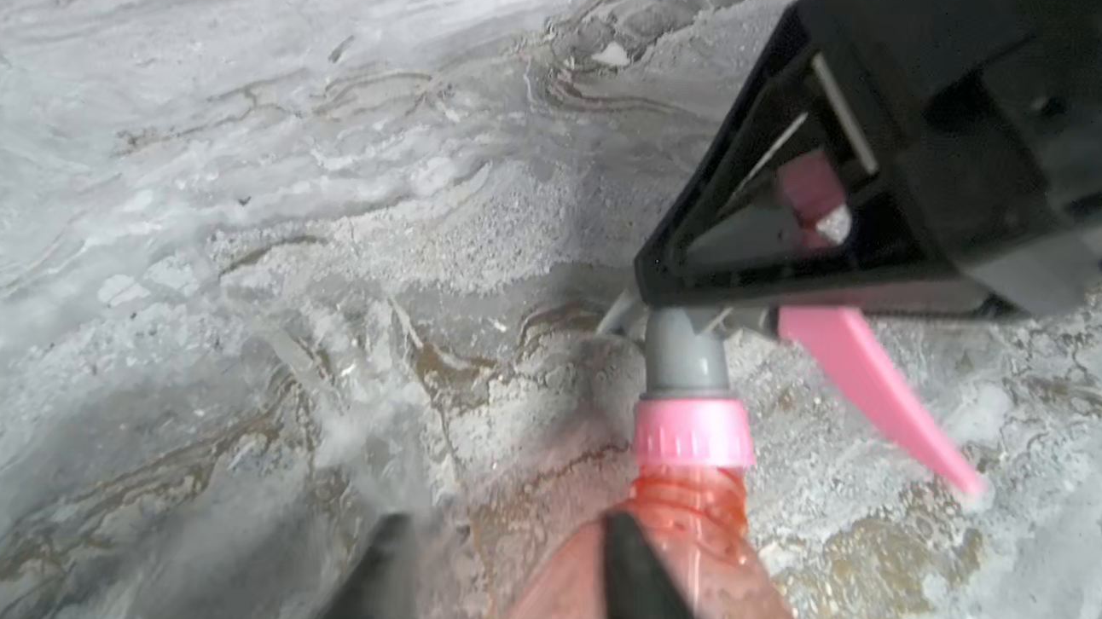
Operator: In the real world, how long is the pink nozzle collar located at 687,432 (cm)?
Robot: 3.0
Operator: Find the depth of the pink nozzle collar located at 687,432. I need it in cm.
Robot: 14.8
